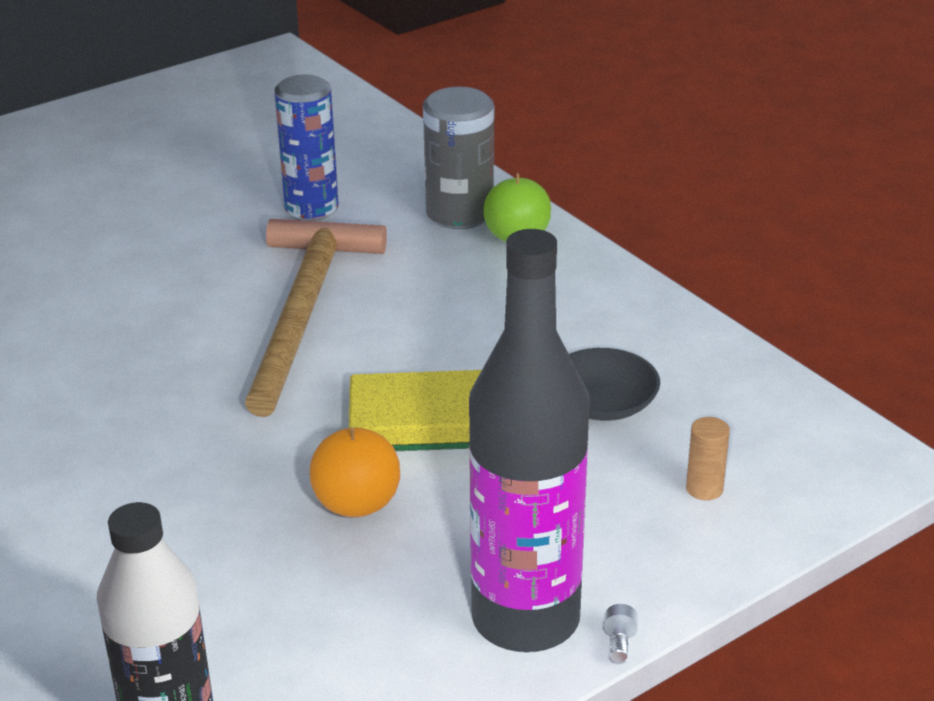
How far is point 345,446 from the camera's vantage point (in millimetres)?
1162

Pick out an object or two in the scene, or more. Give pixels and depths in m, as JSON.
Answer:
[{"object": "cylinder", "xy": [707, 458], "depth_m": 1.179}]

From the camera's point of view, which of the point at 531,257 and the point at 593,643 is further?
the point at 593,643

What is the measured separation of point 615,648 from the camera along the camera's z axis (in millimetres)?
1057

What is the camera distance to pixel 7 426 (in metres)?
1.29

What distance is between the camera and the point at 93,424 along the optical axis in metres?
1.29

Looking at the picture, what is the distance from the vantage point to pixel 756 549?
1.16 metres

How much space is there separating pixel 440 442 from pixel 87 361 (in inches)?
12.90

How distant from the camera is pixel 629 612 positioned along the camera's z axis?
107.7cm

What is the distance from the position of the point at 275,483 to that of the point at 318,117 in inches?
16.19

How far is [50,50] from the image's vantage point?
5.699 ft

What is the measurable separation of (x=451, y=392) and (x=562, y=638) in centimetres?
26.5

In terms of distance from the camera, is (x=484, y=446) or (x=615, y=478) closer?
(x=484, y=446)

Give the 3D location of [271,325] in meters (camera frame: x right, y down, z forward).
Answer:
(-0.172, -0.022, 1.401)

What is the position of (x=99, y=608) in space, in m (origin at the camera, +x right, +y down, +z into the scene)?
(-0.215, 0.151, 0.934)

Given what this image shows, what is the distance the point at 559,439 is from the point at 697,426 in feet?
0.77

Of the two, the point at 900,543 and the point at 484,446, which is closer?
the point at 484,446

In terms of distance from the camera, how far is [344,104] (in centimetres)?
175.3
